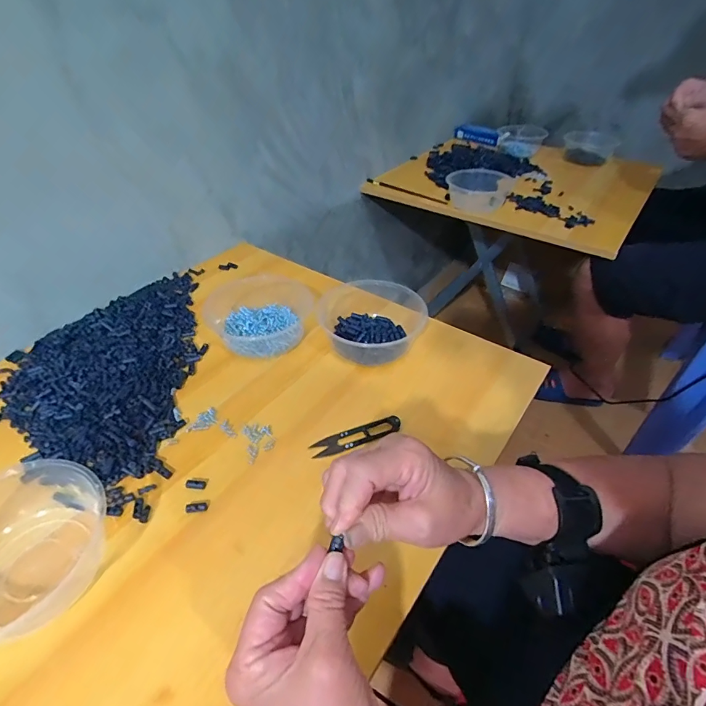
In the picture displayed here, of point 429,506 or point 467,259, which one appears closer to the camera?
point 429,506

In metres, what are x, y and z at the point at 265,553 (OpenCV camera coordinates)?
(-0.075, 0.173, 0.358)

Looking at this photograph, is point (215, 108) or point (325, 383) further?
point (215, 108)

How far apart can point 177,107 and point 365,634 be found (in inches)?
26.59

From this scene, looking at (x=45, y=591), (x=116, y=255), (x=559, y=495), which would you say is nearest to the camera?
(x=559, y=495)

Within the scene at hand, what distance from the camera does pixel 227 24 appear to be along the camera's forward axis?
1.886 feet

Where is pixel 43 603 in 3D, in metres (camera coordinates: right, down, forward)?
(-0.246, 0.199, 0.329)

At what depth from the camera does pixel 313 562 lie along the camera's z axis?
0.770ft

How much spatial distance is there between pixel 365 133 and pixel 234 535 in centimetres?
80.6

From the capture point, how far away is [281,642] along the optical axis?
22.0 cm

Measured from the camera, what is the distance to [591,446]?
0.956 m

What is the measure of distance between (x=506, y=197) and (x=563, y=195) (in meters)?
0.136

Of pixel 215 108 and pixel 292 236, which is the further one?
pixel 292 236

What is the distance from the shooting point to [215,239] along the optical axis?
0.733m

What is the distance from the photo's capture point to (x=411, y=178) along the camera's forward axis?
898 millimetres

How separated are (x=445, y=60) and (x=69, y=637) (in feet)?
3.809

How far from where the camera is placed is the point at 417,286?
4.475 feet

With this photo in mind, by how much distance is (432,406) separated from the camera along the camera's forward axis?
1.573 ft

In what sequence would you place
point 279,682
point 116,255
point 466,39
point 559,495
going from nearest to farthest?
point 279,682
point 559,495
point 116,255
point 466,39

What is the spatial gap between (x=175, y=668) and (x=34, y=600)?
0.135m

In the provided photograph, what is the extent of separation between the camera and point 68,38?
462 mm

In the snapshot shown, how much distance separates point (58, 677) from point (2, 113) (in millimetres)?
553

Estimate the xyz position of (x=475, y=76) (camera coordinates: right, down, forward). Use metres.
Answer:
(0.296, -0.669, 1.004)
